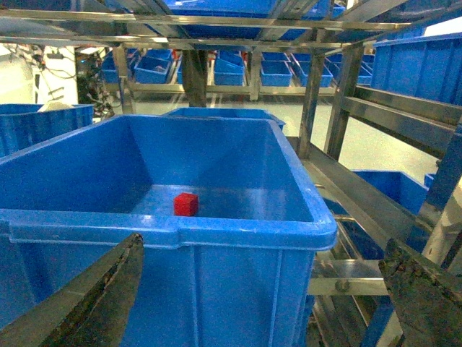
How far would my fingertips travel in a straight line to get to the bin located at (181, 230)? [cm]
11.7 cm.
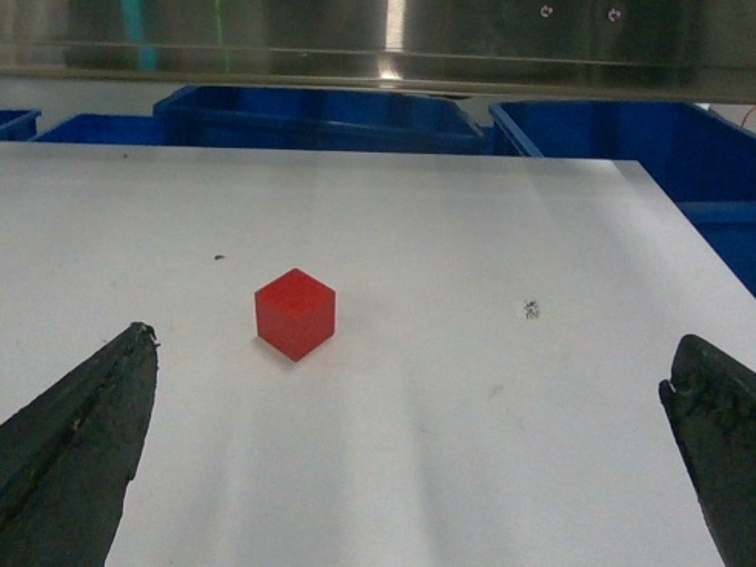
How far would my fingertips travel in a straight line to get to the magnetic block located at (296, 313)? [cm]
26.2 cm.
